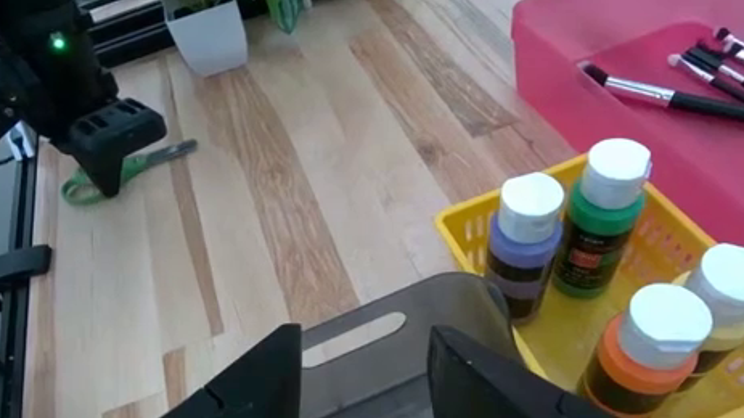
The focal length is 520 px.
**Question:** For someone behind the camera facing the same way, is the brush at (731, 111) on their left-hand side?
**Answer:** no

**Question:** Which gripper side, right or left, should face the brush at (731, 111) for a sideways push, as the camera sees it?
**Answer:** right

